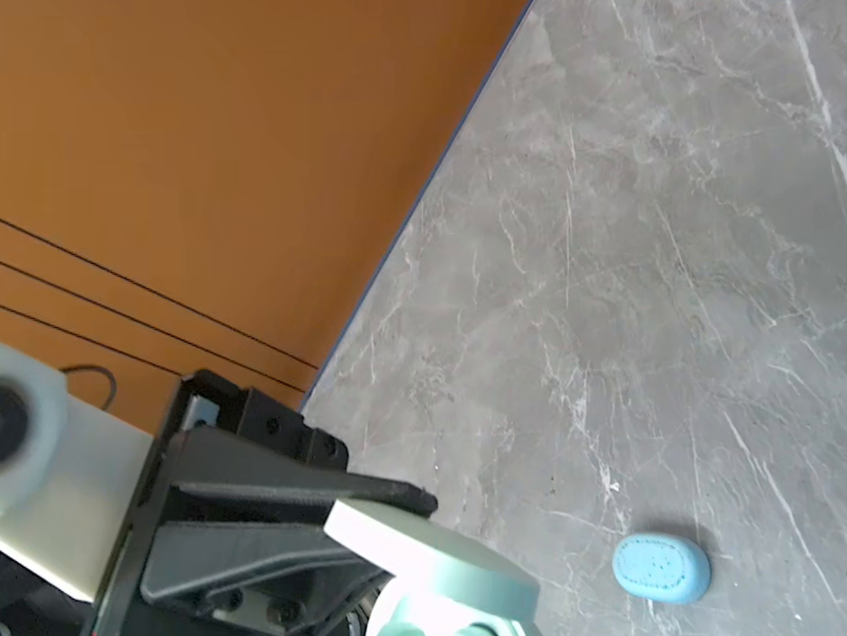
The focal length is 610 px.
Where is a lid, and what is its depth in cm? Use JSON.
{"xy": [434, 558], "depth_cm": 12.4}
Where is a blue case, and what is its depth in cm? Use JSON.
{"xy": [662, 569], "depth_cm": 38.2}
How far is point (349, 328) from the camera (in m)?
0.736
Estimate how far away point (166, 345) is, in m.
0.692
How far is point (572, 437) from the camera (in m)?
0.488
